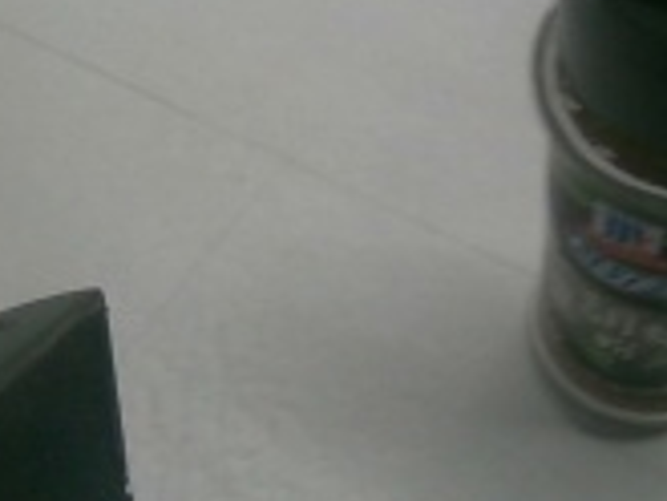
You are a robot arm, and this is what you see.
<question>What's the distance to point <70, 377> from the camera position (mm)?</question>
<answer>Looks like 85 mm.</answer>
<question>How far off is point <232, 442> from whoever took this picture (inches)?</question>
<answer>I'd estimate 6.8 in.</answer>
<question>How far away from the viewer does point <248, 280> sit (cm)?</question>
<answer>Looks like 19.2 cm.</answer>
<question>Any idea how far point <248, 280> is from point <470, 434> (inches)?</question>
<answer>About 2.3 in apart.</answer>
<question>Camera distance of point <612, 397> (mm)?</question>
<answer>Roughly 151 mm from the viewpoint.</answer>
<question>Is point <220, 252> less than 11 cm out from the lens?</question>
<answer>no</answer>
